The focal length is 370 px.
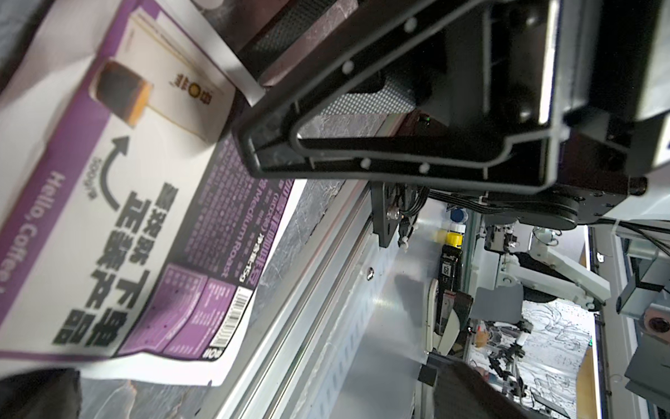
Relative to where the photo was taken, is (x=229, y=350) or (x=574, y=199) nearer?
(x=229, y=350)

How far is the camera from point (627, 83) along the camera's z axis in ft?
0.313

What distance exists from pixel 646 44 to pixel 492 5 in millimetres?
30

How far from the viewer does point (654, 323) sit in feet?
2.620

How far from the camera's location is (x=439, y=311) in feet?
2.316

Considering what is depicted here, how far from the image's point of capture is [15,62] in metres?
0.064

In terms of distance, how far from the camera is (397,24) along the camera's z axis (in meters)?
0.083

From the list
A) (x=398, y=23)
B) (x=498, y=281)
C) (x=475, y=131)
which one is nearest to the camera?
(x=398, y=23)

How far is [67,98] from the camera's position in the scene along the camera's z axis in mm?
67

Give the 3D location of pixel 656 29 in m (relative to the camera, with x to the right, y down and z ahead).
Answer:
(0.062, -0.034, 0.086)

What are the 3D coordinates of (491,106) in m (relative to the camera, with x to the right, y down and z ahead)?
(0.038, -0.025, 0.103)

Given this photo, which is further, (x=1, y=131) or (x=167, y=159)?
(x=167, y=159)

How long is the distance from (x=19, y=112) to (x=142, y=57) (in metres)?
0.029

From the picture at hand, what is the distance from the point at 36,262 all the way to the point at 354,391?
0.319m

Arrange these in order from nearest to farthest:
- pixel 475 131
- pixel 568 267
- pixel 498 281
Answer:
pixel 475 131, pixel 568 267, pixel 498 281

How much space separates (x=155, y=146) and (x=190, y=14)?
0.116 ft

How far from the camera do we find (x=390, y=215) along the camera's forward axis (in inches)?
12.54

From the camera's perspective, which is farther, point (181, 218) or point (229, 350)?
point (229, 350)

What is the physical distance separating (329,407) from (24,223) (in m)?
0.268

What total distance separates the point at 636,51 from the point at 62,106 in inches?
4.74

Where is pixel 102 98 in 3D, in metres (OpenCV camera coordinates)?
(-0.051, -0.023, 0.072)

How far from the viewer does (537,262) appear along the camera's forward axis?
1.284 meters

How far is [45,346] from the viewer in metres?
0.074
